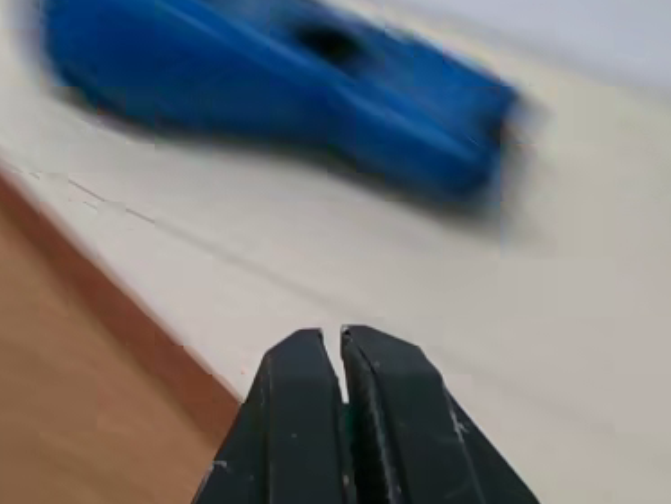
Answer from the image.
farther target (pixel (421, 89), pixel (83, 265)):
pixel (421, 89)
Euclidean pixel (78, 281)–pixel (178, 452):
85 mm
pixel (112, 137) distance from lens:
366 mm
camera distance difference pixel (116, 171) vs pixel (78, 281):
83 mm
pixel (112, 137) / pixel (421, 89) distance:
165 mm
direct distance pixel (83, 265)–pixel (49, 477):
95 mm
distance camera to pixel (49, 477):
189 mm
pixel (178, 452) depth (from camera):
208 mm
